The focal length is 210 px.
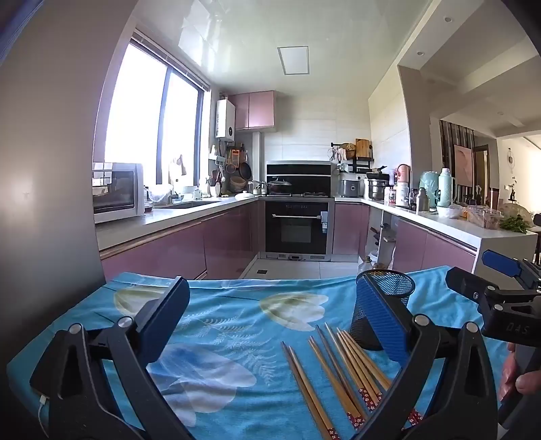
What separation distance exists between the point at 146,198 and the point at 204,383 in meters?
1.518

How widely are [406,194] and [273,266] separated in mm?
1648

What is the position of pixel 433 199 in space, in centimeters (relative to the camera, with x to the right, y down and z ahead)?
(133.9, -15.5, 135.1)

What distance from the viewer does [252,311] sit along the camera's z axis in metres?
0.352

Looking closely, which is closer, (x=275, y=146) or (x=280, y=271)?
(x=280, y=271)

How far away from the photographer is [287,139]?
291.8 cm

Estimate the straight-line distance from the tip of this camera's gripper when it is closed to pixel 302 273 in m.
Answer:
2.197

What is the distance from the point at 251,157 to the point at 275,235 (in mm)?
1244

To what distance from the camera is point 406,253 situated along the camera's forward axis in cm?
113.9

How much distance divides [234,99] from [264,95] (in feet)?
1.500

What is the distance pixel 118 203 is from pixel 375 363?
997 mm

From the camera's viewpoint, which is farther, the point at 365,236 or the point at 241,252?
the point at 365,236

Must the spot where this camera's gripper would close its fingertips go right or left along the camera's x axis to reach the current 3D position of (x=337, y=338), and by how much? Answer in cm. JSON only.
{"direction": "right", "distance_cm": 9.9}

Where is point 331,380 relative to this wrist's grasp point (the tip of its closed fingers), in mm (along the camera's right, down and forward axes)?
(72, 163, 59)

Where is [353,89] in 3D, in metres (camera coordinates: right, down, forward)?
(1.114, -1.786, 2.322)

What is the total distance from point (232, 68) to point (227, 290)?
2.445 metres

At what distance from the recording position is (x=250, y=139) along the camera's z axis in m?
2.958

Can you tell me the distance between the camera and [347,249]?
2464mm

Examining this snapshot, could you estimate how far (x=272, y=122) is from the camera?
2.657m

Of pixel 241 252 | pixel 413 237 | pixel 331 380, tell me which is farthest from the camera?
pixel 241 252

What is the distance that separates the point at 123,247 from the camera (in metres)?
0.585

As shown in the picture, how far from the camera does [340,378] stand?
190mm

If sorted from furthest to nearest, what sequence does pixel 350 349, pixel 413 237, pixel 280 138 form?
pixel 280 138 → pixel 413 237 → pixel 350 349

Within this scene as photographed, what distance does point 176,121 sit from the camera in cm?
188.2

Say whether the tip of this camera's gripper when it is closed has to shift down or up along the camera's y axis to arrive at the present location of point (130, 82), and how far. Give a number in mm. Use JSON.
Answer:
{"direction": "up", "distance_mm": 1093}

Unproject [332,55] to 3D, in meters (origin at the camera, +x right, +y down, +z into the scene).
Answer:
(0.617, -1.675, 1.593)

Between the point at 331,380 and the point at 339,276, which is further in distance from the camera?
the point at 339,276
